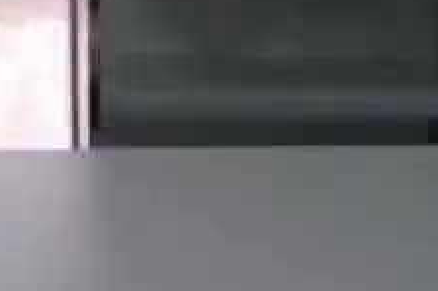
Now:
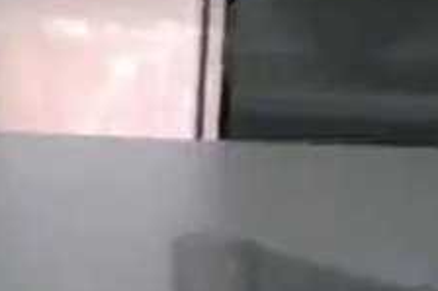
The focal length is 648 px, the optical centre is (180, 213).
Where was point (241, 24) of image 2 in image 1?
[106, 24]
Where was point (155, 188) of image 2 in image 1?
[18, 203]
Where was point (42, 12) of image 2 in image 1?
out of view
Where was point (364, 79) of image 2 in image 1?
[229, 77]
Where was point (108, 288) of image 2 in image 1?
out of view
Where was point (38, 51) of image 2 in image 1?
out of view
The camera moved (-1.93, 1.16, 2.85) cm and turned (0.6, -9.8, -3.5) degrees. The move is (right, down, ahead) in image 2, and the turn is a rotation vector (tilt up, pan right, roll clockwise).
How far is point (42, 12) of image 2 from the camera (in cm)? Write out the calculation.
In image 1: out of view, so can't triangulate
Depth ≈ 164.8 cm
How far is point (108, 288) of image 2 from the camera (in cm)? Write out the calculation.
In image 1: out of view, so can't triangulate
Depth ≈ 33.7 cm
